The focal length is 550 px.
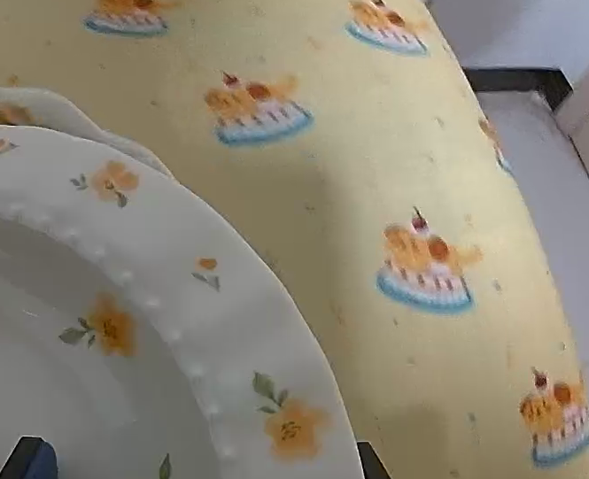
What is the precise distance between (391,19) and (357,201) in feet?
0.339

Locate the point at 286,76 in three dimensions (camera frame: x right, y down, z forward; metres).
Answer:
(-0.002, -0.067, 0.219)

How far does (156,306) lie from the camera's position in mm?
104

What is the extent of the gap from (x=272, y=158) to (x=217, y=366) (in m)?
0.116

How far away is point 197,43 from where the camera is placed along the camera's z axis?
0.722 feet

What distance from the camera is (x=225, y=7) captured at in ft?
0.758

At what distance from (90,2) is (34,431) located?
0.641 ft

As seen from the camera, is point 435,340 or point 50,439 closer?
point 50,439

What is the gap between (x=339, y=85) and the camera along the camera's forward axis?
22.2cm

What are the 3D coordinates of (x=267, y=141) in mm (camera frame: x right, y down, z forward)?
(-9, -37, 205)

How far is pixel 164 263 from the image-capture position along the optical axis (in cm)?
10.8

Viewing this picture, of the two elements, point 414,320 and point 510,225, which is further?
point 510,225

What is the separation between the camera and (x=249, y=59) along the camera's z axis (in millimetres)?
220

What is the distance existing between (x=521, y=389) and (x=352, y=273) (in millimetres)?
76

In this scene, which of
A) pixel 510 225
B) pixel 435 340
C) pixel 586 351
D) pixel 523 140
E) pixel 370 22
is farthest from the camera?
pixel 523 140

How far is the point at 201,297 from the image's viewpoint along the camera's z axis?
0.347 ft

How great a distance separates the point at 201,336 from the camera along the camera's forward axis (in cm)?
10.2

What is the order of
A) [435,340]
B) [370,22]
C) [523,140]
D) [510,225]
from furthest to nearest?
[523,140] > [370,22] > [510,225] > [435,340]

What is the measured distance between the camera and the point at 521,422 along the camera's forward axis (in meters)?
0.179

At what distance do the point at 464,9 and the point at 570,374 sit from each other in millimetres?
900

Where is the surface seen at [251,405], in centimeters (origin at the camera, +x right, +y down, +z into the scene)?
(-0.8, 3.1, 9.7)

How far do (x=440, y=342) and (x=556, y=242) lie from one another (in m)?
1.046
